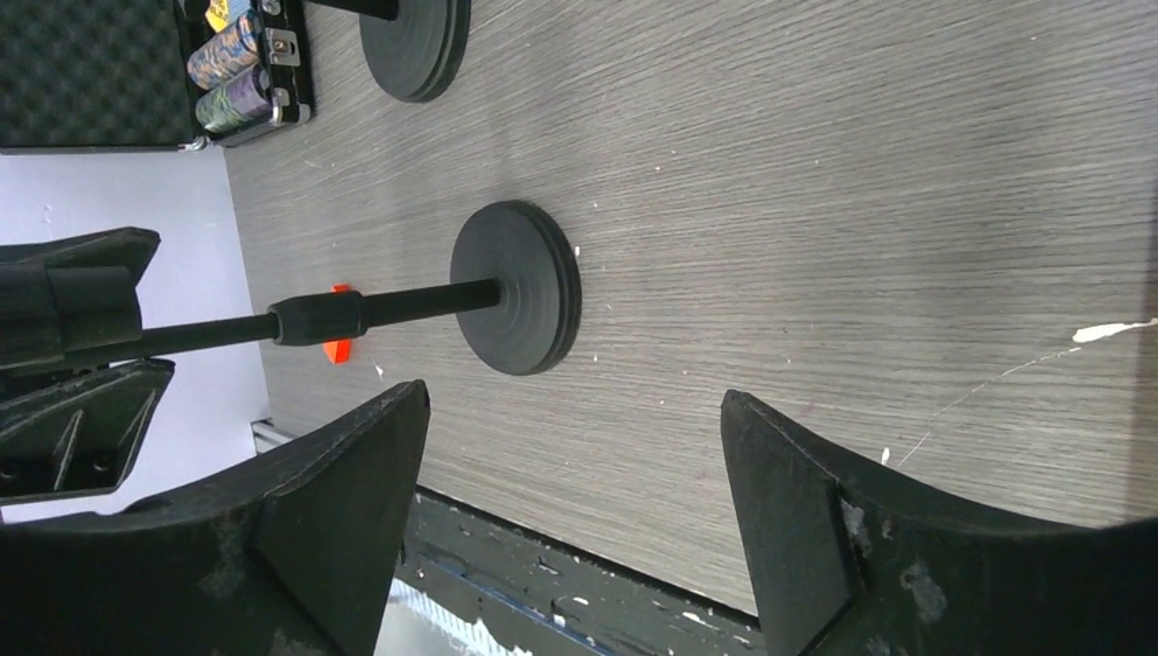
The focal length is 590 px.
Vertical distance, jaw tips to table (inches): 6
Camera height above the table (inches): 10
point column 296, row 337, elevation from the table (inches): 6
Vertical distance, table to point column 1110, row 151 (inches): 0
